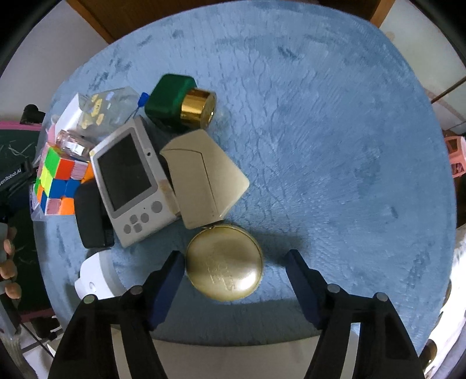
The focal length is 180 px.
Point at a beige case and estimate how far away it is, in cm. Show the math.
Pixel: (209, 183)
Opposite edges: (173, 186), (236, 165)
Size in the image = sqrt((236 - 173)^2 + (186 - 165)^2) = 66 px
True size: about 3.9 cm
Distance = focal length * true size / size in the image = 180 * 3.9 / 66 = 10.6 cm
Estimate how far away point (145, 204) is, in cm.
10.7
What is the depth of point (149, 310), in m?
0.061
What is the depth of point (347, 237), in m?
0.114
